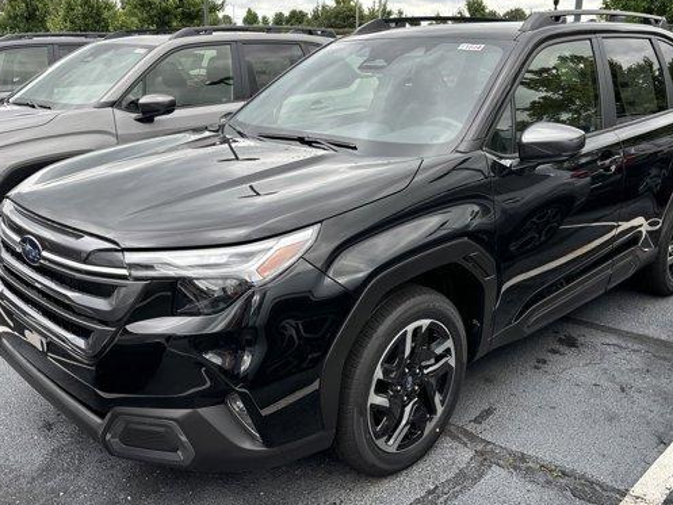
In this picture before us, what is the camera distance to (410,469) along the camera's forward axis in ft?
9.10

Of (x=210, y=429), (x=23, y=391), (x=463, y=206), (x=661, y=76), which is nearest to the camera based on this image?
(x=210, y=429)

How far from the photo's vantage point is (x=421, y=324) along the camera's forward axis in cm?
260

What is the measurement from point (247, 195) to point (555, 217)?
5.06 feet

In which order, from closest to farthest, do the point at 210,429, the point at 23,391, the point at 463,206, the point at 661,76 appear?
the point at 210,429 → the point at 463,206 → the point at 23,391 → the point at 661,76

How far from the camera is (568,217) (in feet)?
10.6

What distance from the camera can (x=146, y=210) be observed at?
233cm

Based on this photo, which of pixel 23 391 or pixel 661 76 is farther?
pixel 661 76

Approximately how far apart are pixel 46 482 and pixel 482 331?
6.23 ft

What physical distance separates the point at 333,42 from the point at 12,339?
2.46 metres

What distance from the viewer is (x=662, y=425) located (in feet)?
10.1

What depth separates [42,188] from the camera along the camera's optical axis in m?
2.72

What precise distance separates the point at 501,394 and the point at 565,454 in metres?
0.54

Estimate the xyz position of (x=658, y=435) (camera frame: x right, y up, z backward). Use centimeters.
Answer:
(145, -82, -301)

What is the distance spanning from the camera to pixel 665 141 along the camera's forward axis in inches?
157

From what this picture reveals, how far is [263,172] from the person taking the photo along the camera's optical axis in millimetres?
2635

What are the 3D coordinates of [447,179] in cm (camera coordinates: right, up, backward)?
(44, 29, -263)

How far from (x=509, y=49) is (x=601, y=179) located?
34.3 inches

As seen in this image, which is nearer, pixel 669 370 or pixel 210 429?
pixel 210 429

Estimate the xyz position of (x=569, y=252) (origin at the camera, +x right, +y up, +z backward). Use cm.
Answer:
(116, 0, -330)

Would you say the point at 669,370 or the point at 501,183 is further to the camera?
the point at 669,370

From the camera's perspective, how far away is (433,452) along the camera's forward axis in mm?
2884

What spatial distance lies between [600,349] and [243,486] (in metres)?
2.27
